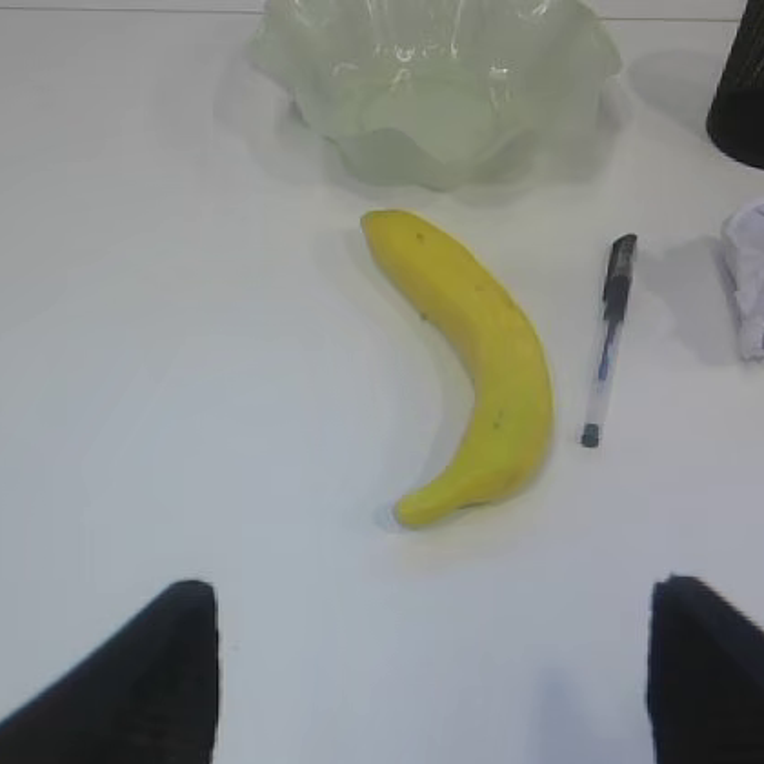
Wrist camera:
Scanning the photo from the right edge inward, does the yellow banana at (435,271) show up earlier than the pen at (617,290)?
A. no
B. yes
A.
Cropping steadily from the right border, which object starts losing pixels first: the pen at (617,290) or the yellow banana at (435,271)?
A. the yellow banana
B. the pen
B.
